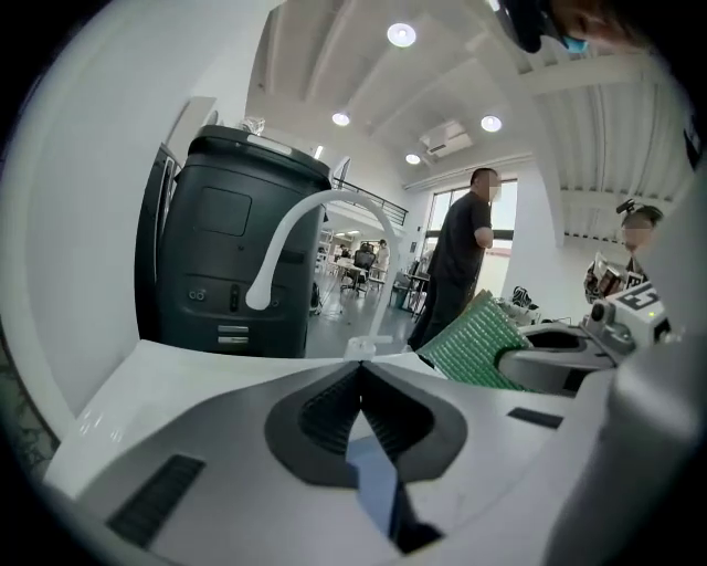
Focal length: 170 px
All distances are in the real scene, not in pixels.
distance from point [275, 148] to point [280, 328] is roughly 56.9 centimeters
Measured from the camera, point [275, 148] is 36.4 centimeters away.
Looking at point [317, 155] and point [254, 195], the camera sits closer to point [254, 195].
